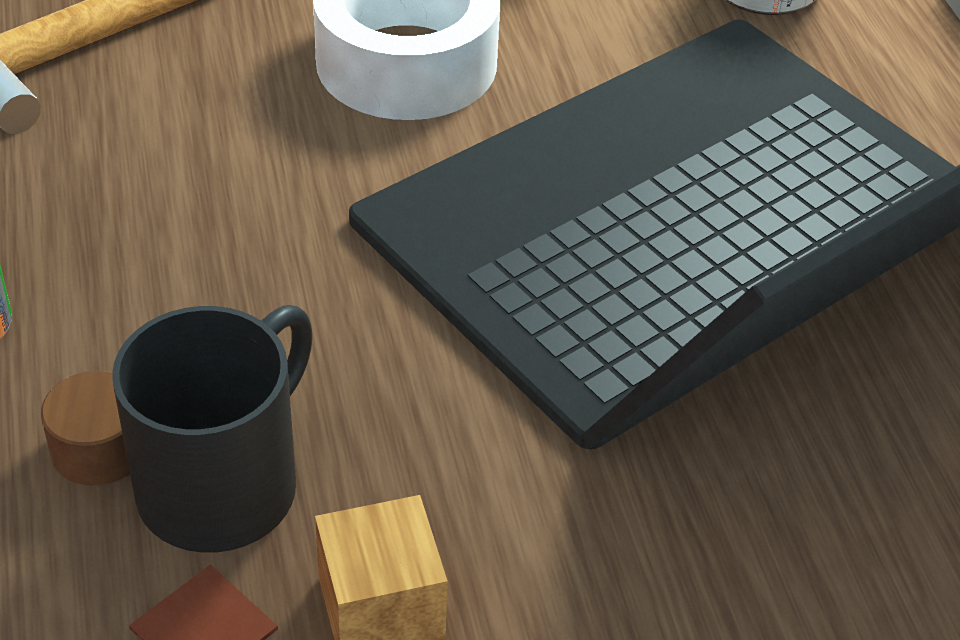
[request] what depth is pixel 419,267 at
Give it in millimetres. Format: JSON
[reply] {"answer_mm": 877}
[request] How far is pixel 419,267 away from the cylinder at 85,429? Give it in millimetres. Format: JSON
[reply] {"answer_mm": 204}
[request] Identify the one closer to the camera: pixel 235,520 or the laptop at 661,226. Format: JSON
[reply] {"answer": "pixel 235,520"}
